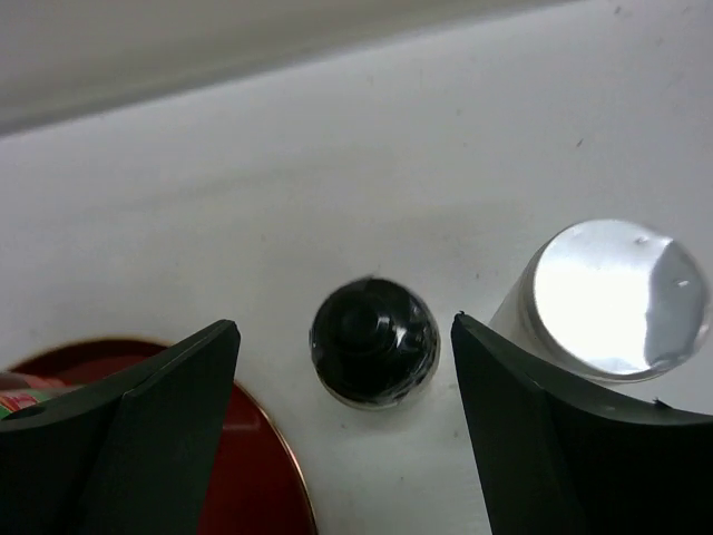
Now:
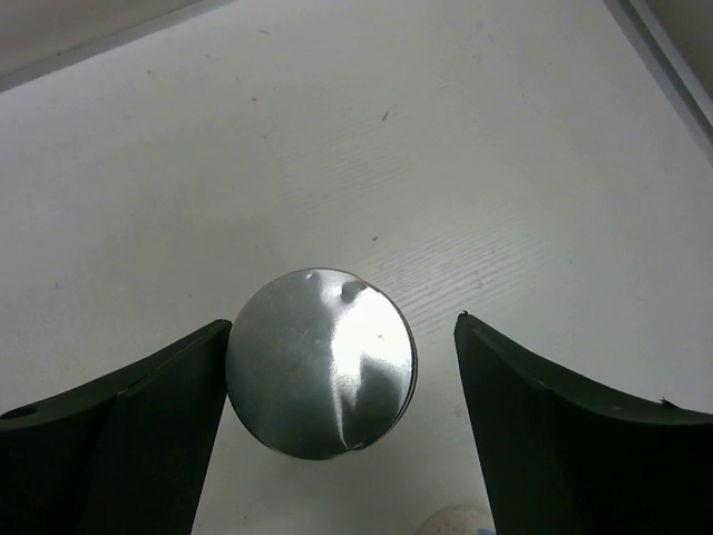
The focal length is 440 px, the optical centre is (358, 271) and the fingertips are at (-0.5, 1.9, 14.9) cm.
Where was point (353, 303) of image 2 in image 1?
[653, 251]
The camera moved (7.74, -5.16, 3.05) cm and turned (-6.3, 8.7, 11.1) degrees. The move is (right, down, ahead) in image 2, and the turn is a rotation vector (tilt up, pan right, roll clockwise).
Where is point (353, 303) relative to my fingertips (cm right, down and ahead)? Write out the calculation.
Same point in image 1: (653, 251)
Lens distortion: small
With the camera's turn undone = (653, 251) rotated by (6.3, -8.7, -11.1) degrees = (556, 159)
Disparity in x = 556 - 353 = 203 px
Pixels from centre = 556 - 358 = 198 px
Depth = (focal length * move right - pixels from centre * move ahead) / disparity = (440 * 7.74 - 198 * 3.05) / 203 = (3405.6 - 603.9) / 203 = 2801.7 / 203 = 13.8 cm
Right of the camera = (x - centre x) * depth / focal length = (353 - 358) * 13.8 / 440 = -0.2 cm
Down from the camera = (y - centre y) * depth / focal length = (303 - 271) * 13.8 / 440 = 1.0 cm
Offset = (right, down, depth) - fingertips = (-0.2, 1.0, 13.8) - (-0.5, 1.9, 14.9) = (0.3, -0.9, -1.1) cm
Between the fingers? maybe
